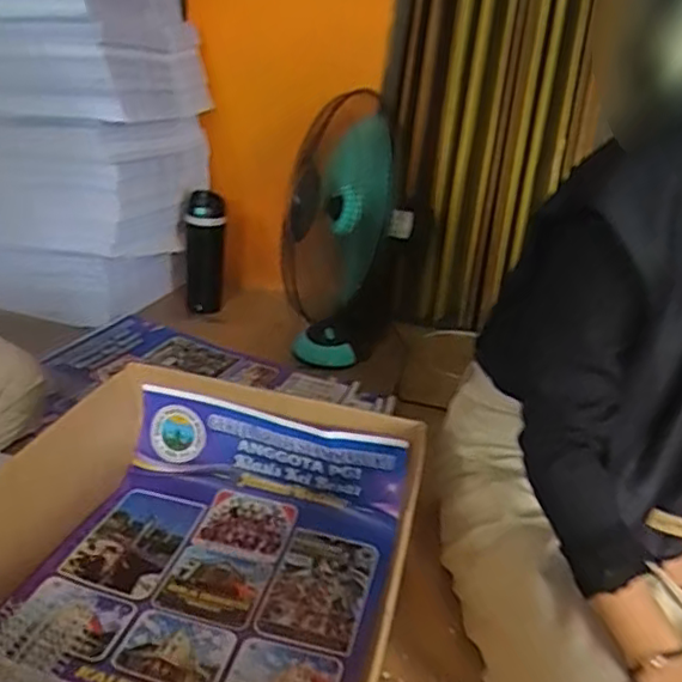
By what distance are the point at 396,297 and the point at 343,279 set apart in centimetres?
25.4

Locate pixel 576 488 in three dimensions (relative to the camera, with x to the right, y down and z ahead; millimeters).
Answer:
(198, 124, 586)

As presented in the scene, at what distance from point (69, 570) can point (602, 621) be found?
492 millimetres

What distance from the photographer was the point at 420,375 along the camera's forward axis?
120.5cm

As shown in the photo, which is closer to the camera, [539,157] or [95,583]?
[95,583]

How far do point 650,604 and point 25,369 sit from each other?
768 mm

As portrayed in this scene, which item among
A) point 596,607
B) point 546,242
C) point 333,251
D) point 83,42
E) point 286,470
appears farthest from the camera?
point 333,251

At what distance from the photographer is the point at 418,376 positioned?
1.198 m

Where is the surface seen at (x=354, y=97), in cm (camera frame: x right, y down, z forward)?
(2.5, -44.1, 126.3)

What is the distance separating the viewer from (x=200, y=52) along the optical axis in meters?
1.359

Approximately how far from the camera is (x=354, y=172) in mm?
1167

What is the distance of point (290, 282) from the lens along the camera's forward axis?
4.482ft

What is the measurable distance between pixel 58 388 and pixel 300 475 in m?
0.546

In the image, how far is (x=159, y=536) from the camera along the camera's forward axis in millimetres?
744

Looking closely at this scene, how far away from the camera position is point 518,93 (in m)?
1.319

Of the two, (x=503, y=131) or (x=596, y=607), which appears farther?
(x=503, y=131)

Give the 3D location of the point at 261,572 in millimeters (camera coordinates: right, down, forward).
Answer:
(-81, 236, 711)

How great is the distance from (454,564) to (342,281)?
0.663 m

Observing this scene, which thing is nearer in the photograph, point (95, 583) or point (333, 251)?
point (95, 583)

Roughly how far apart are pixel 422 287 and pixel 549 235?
2.840ft

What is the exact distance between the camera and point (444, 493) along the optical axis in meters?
0.827

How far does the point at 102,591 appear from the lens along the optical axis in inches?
26.38

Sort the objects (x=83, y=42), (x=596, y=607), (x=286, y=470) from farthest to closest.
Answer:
(x=83, y=42), (x=286, y=470), (x=596, y=607)
